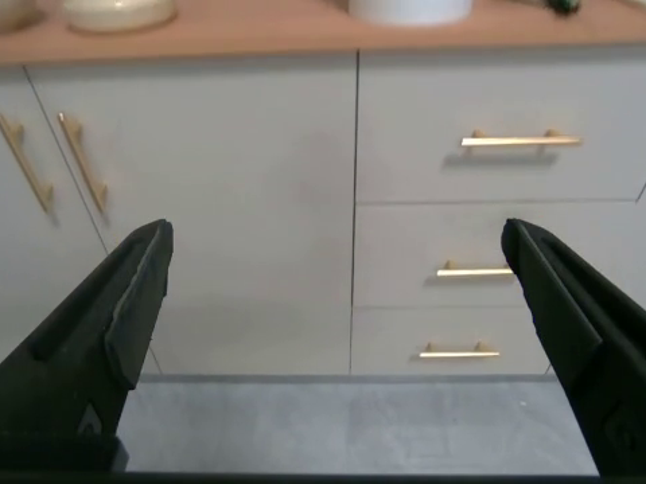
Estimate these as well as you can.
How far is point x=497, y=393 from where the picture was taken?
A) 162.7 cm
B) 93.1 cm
B) 93.1 cm
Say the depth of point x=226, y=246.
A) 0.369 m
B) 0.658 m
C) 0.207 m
B) 0.658 m
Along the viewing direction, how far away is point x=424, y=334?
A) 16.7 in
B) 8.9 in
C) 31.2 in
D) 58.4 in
C) 31.2 in
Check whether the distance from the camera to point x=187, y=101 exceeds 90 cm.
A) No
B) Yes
A) No
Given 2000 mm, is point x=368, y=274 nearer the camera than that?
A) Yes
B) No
A) Yes
